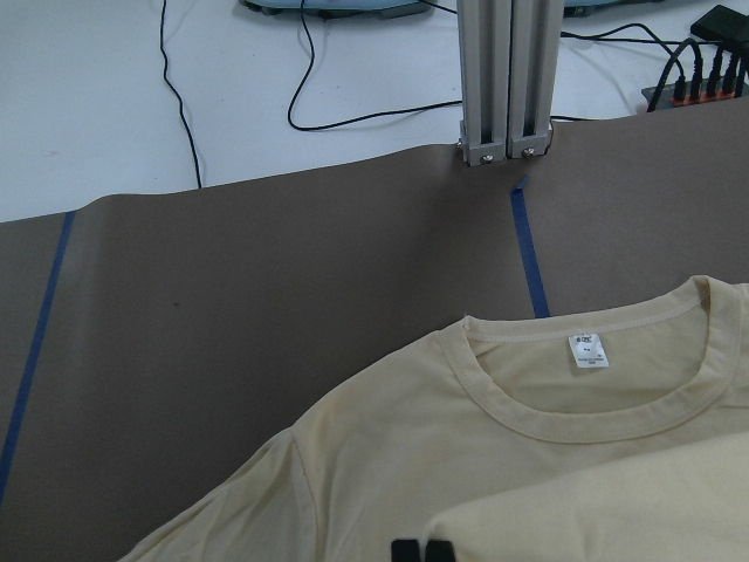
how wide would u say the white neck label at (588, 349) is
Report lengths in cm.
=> 2.0 cm
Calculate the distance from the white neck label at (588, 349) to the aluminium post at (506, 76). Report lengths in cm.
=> 19.1 cm
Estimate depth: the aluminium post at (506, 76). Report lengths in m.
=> 0.368 m
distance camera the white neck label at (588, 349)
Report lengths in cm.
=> 35.4 cm
